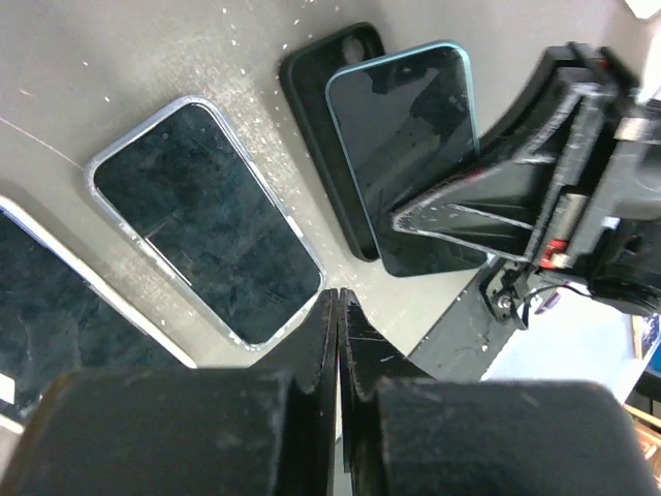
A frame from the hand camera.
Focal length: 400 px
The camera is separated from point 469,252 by 265 mm.
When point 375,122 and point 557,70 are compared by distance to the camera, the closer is point 557,70.
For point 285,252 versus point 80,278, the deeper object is point 285,252.
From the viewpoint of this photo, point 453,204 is 228 mm away.
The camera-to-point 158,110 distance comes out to 203 mm.
